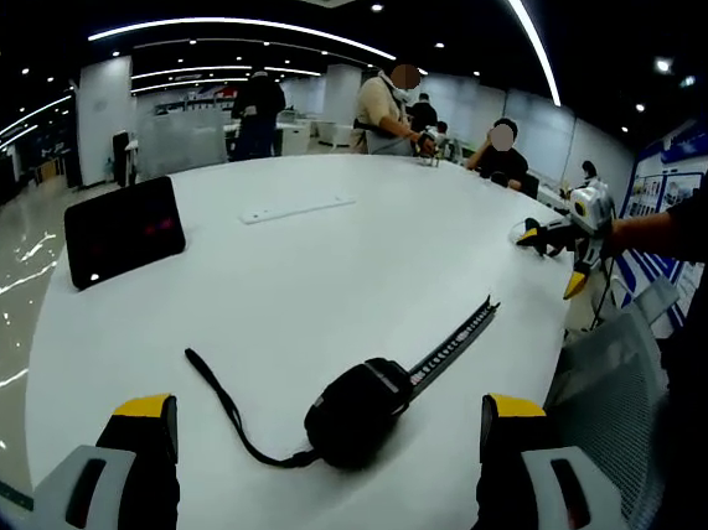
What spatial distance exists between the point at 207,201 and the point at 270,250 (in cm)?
31.9

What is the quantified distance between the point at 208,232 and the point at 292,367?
1.145 feet

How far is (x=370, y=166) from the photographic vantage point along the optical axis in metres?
1.162

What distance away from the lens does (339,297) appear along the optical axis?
360 millimetres

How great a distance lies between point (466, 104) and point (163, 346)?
21.831 feet

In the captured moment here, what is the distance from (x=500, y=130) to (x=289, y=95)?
18.913ft

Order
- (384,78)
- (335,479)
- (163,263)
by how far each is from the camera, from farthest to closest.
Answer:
(384,78) → (163,263) → (335,479)

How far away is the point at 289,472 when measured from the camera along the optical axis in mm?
160

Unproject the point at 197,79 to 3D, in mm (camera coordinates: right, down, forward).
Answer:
(-3461, -4351, 4093)

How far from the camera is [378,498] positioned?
0.494 ft

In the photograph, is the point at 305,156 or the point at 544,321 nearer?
the point at 544,321

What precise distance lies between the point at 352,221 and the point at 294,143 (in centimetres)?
347.6

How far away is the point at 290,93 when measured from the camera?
18.009ft

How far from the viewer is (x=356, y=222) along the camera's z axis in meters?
0.584

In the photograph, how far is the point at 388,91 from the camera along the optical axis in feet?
4.604

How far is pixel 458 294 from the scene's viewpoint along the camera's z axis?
41.3cm

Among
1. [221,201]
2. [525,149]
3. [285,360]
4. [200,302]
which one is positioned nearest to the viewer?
[285,360]

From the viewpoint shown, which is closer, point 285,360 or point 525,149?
point 285,360

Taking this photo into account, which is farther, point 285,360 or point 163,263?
point 163,263

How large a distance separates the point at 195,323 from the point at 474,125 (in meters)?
6.359

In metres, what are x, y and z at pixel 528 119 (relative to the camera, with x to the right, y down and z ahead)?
(3.744, -3.127, 4.014)

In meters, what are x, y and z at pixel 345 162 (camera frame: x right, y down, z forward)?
(-0.036, -0.472, 1.146)

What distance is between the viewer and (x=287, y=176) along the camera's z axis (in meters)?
0.839
